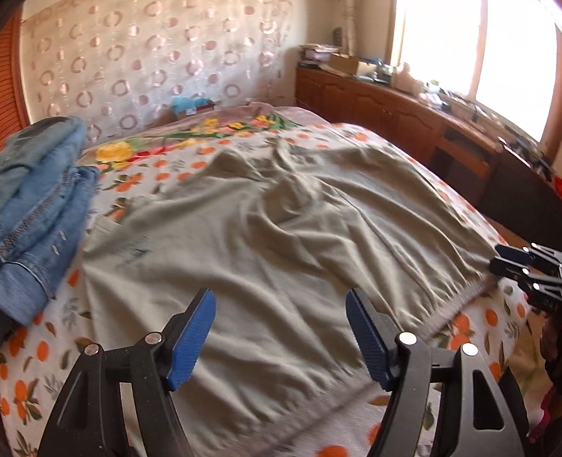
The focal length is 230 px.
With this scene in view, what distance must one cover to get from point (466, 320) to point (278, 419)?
184 millimetres

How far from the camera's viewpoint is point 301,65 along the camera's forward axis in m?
1.873

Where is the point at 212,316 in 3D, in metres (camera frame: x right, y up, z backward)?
(-0.034, -0.044, -0.106)

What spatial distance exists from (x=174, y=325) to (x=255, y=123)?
122.4cm

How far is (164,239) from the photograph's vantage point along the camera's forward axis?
206 mm

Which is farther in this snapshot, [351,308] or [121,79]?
[121,79]

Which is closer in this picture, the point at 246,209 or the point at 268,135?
the point at 246,209

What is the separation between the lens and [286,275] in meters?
0.177

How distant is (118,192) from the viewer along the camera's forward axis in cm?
26.0

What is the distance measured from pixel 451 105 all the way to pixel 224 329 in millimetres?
1837

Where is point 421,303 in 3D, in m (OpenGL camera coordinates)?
(0.122, -0.064, -0.167)

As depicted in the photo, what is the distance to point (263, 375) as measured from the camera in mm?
120

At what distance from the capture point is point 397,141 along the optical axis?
4.336 ft

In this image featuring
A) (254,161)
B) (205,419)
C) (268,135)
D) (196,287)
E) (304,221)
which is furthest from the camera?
(268,135)

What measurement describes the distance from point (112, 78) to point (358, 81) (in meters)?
1.907

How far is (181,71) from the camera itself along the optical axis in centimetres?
146.7

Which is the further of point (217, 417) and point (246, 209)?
point (246, 209)

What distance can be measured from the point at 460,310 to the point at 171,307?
254 mm

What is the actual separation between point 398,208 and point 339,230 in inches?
3.50

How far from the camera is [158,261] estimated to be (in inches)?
7.28

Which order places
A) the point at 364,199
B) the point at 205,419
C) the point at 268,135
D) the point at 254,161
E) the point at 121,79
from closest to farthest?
the point at 205,419, the point at 364,199, the point at 254,161, the point at 268,135, the point at 121,79

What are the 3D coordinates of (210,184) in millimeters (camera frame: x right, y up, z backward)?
(-80, 50, -252)

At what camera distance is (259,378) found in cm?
11.9
